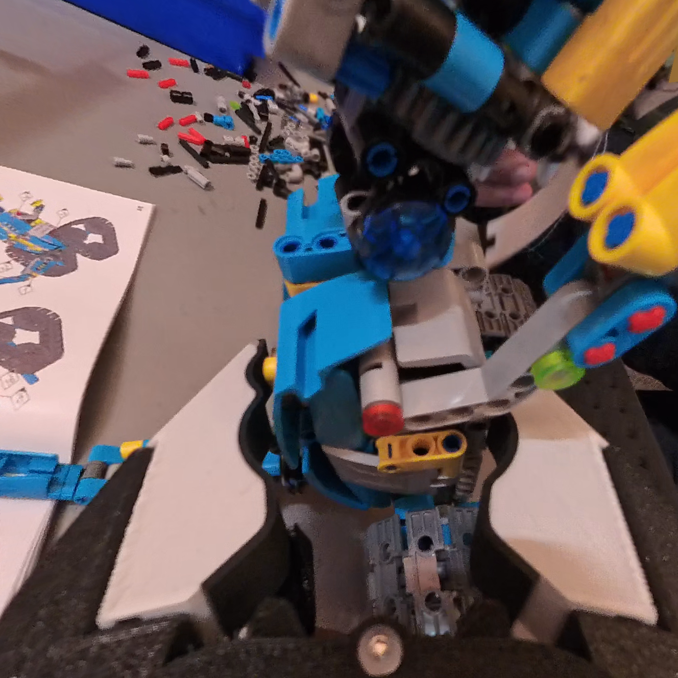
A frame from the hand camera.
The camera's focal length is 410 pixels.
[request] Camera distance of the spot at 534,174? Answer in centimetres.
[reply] Roughly 21.7 cm
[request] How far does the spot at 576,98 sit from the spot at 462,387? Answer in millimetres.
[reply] Roughly 49 mm
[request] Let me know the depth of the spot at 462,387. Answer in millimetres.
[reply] Roughly 78 mm
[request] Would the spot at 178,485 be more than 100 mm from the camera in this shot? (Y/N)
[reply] N
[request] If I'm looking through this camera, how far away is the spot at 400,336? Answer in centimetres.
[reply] Roughly 8.5 cm
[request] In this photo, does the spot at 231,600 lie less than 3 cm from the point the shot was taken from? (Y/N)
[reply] N
